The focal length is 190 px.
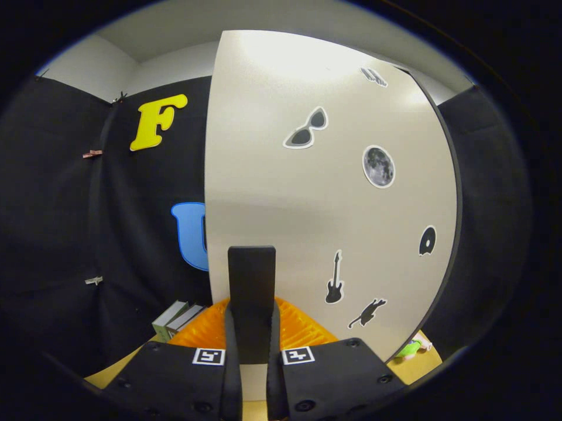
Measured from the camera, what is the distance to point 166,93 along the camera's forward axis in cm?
62.9

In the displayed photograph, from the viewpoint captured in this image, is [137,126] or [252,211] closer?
[252,211]

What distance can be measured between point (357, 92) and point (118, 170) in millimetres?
908

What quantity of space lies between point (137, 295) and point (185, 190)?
1.983ft

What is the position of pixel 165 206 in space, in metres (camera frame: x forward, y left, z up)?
(0.633, 0.445, 0.019)

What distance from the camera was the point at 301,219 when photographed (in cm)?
17.9

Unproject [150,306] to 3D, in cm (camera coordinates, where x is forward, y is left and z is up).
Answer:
(60.3, 57.8, -50.8)

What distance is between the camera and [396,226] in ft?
0.65

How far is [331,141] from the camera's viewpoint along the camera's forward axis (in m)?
0.18

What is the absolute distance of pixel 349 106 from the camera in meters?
0.19

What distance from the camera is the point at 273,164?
17.4cm

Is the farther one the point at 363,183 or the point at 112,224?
the point at 112,224

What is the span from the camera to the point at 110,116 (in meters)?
0.55

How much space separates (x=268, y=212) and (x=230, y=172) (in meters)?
0.06

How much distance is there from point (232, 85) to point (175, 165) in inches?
23.60

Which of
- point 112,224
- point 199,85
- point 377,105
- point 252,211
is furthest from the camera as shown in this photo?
point 199,85

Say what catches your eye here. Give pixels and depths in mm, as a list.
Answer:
- cabinet door (319, 222): 182 mm
- upright black handle (252, 274): 130 mm

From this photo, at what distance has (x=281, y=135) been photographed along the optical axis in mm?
176
